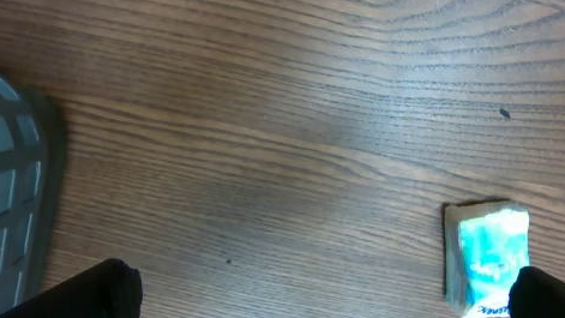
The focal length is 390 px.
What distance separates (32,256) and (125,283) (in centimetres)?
19.8

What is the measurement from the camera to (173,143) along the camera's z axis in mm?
273

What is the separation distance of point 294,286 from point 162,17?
0.205 metres

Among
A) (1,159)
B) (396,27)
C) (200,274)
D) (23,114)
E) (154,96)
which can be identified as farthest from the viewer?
(200,274)

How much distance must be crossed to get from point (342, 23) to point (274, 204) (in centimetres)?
13.1

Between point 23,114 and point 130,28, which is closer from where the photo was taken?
point 23,114

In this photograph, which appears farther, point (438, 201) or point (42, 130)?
point (438, 201)

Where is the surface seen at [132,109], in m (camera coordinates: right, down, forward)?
(-0.099, -0.033, 0.271)

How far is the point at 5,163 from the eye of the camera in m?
0.201

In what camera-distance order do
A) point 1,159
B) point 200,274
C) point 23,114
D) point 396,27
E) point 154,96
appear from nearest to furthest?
point 1,159, point 23,114, point 396,27, point 154,96, point 200,274

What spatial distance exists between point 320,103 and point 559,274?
21.7cm

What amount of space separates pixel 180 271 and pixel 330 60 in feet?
0.599

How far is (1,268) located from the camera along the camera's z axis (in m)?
0.222

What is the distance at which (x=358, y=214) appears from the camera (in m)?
0.272

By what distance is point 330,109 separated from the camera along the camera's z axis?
0.261 m

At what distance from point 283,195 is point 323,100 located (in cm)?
7.1

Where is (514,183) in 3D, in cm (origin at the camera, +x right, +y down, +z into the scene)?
(16.4, 1.7, 26.0)

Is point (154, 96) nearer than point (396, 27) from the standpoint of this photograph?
No

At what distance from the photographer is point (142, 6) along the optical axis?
10.16 inches

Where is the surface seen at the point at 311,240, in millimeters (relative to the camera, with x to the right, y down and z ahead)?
(21, 58, 278)

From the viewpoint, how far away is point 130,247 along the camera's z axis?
28.9cm

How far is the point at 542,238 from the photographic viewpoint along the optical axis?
0.265 metres

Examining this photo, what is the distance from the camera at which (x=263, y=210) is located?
277 mm
